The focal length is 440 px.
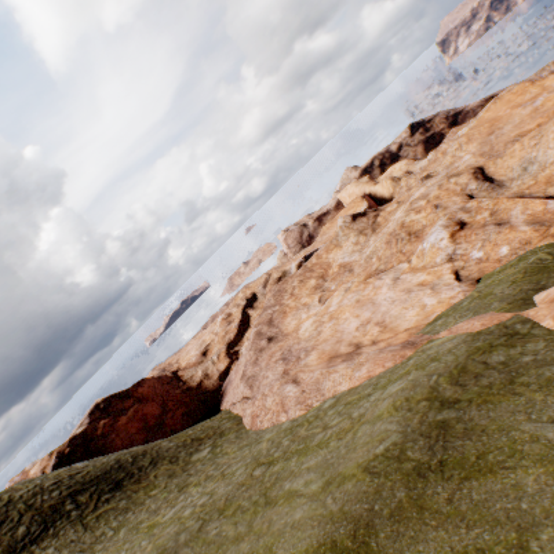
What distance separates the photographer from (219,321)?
2665 inches

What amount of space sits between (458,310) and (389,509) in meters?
13.5

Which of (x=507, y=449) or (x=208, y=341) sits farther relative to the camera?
(x=208, y=341)

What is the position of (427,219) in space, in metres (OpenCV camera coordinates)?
(10.24, -3.92, 32.71)

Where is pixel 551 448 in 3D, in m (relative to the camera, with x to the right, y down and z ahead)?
(5.78, 3.71, 10.32)

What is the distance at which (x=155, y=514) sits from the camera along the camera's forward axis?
20695 mm

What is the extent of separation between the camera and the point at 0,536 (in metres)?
22.7

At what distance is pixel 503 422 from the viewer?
11937 millimetres

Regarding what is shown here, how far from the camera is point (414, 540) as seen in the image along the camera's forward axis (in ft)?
31.0

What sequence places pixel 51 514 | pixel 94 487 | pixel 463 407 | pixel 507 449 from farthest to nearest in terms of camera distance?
pixel 94 487
pixel 51 514
pixel 463 407
pixel 507 449

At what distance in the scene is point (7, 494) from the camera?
86.8 feet

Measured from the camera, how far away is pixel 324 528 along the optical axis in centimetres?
1079

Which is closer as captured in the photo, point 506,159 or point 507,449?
point 507,449

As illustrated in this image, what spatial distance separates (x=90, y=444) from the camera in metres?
38.1

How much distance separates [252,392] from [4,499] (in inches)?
701

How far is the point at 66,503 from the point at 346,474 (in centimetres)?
2009

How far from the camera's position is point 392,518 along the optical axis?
10.2 metres

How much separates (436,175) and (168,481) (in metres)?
36.9

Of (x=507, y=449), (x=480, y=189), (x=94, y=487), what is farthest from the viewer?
(x=480, y=189)

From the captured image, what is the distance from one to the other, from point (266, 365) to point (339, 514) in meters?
23.4

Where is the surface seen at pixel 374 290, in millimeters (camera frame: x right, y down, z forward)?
(6410, 970, 31486)

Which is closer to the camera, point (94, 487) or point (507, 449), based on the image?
point (507, 449)

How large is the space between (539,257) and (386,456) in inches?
573
